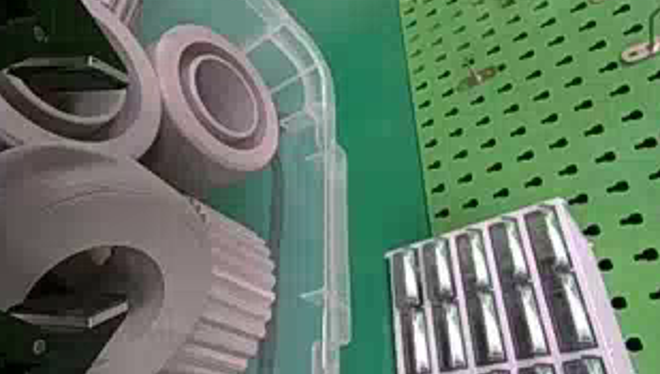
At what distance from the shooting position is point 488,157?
2.504ft

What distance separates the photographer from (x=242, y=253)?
0.805 feet

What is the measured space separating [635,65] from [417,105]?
366mm

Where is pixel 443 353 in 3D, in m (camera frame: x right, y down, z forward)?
(0.123, 0.182, 0.501)

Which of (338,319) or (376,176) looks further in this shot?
(376,176)

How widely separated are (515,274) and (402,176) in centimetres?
29.9

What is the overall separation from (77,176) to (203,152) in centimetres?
9.8

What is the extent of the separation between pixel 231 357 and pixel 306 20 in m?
0.561

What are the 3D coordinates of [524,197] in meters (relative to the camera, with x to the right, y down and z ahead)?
(0.290, 0.016, 0.690)

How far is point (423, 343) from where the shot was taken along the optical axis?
1.703 ft

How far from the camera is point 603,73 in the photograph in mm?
701

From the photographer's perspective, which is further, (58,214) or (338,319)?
(338,319)

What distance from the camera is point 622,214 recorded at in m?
0.597

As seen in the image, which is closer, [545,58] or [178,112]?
[178,112]

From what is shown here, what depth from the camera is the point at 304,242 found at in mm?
267

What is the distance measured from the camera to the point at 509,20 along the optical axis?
2.854 feet

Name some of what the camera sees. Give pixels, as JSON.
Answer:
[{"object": "gray ring", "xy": [142, 92]}]

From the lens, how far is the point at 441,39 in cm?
96.2
